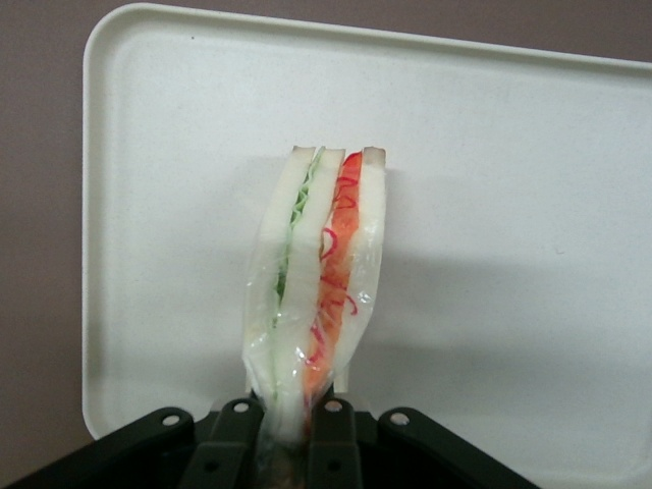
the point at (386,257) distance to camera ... 9.3 inches.
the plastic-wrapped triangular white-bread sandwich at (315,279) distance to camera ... 5.5 inches.
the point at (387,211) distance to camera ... 9.2 inches.
